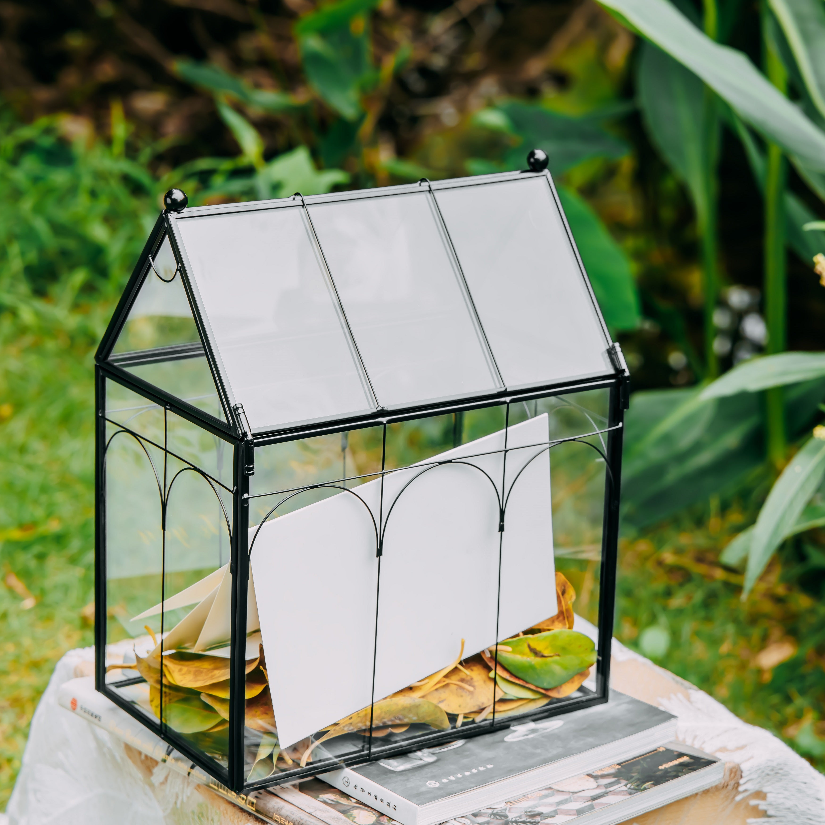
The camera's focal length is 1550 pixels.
the cream paper envelope at (413, 576) camera depth (millimetres) = 818
the clear glass panel at (424, 578) camera distance (millimetres) = 822
pixel (297, 320) depth (millimetres) = 781
dist the clear glass panel at (424, 578) to the long green plant stem at (776, 266) (millimetres) = 729
true distance the glass terrarium house at (358, 474) to pixel (136, 466) (millimetres) = 126
